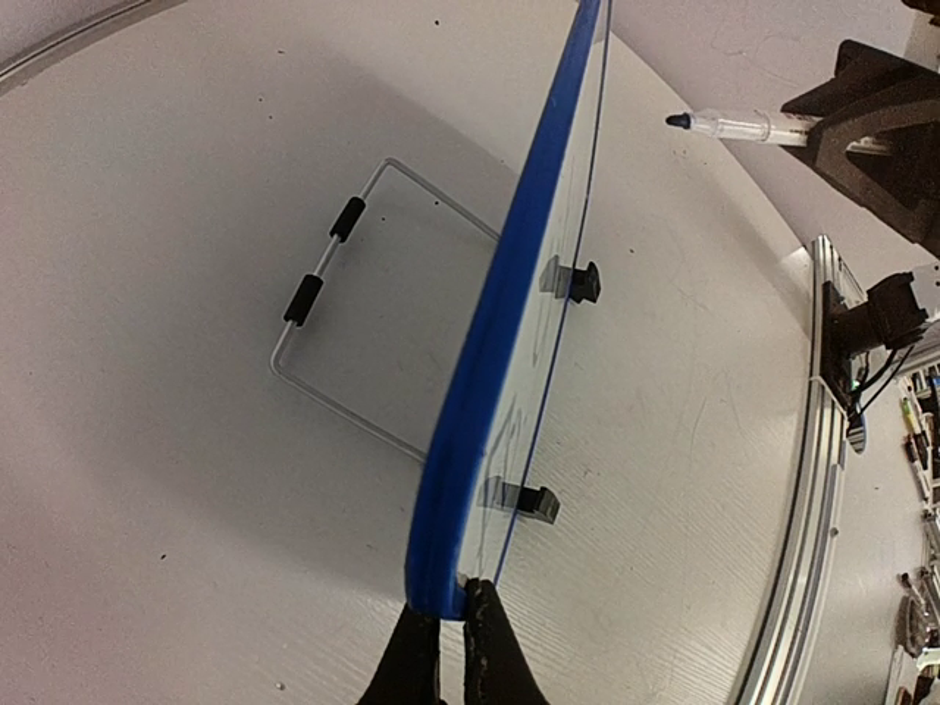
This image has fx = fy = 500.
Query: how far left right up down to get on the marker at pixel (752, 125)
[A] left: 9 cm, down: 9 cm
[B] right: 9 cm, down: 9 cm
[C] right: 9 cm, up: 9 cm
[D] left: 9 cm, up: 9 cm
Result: C
